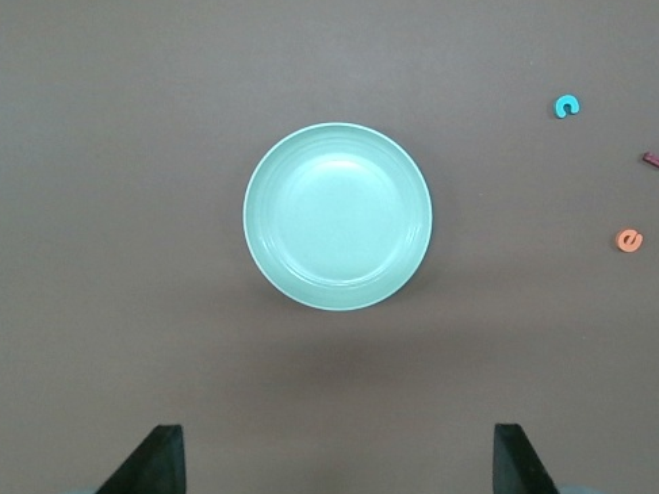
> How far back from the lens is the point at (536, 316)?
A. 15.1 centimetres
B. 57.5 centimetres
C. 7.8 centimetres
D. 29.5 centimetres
B
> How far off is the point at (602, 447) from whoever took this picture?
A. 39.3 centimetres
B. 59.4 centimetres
B
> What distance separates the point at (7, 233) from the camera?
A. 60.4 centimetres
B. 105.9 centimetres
A
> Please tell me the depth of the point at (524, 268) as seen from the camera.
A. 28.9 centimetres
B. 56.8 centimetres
B
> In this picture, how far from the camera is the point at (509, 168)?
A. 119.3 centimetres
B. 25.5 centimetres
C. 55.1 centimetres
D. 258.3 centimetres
C
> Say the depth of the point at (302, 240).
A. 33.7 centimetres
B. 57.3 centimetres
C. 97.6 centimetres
B
